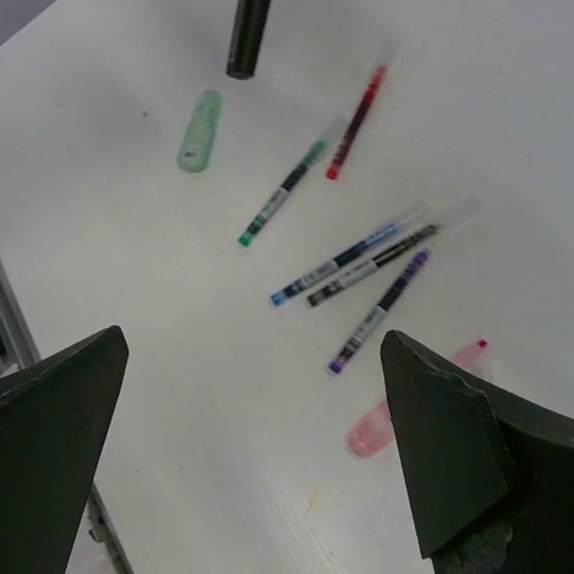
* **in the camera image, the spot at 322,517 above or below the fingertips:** Below.
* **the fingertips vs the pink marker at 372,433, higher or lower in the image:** Higher.
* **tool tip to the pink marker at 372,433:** 213 millimeters.
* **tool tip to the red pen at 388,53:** 376 millimeters.
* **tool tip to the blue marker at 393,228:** 251 millimeters.
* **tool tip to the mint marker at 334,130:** 316 millimeters.
